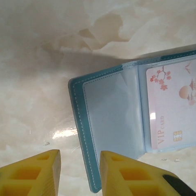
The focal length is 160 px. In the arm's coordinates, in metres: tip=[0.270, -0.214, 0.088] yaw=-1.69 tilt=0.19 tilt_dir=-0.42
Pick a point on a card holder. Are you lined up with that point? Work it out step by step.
Card holder: at (77, 106)
Where the gripper would land: (78, 130)
Offset right in the image ≈ -0.001 m
Offset up in the image ≈ 0.020 m
Image right, in the arm's axes = (cos(yaw), sin(yaw)) = (cos(-1.69), sin(-1.69)) = (-0.119, -0.993)
Image up, in the arm's axes = (-sin(yaw), cos(yaw)) = (0.993, -0.119)
Move = offset right × image right + offset up × image up = -0.001 × (-0.119, -0.993) + 0.020 × (0.993, -0.119) = (0.020, -0.001) m
New position = tip + move = (0.270, -0.214) + (0.020, -0.001) = (0.290, -0.215) m
Length of the move = √(0.020² + (-0.001)²) = 0.02002 m
Lined up (within 0.02 m)? 0.02002 ≥ 0.02, so no
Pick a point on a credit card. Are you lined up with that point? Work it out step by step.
Credit card: at (178, 106)
Where the gripper would land: (78, 130)
Offset right in the image ≈ 0.097 m
Offset up in the image ≈ 0.011 m
Image right, in the arm's axes = (cos(yaw), sin(yaw)) = (cos(-1.69), sin(-1.69)) = (-0.119, -0.993)
Image up, in the arm's axes = (-sin(yaw), cos(yaw)) = (0.993, -0.119)
Move = offset right × image right + offset up × image up = 0.097 × (-0.119, -0.993) + 0.011 × (0.993, -0.119) = (-0.001, -0.098) m
New position = tip + move = (0.270, -0.214) + (-0.001, -0.098) = (0.269, -0.312) m
Length of the move = √((-0.001)² + (-0.098)²) = 0.098 m
Lined up (within 0.02 m)? 0.098 ≥ 0.02, so no
